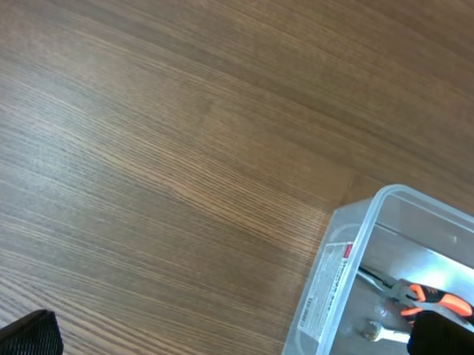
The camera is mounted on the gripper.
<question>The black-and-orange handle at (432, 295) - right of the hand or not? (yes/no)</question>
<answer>Yes</answer>
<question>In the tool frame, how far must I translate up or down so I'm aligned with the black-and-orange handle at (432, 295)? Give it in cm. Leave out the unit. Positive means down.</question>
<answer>17.6</answer>
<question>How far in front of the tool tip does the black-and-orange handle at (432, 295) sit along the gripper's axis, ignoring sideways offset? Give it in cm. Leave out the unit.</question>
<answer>21.7</answer>
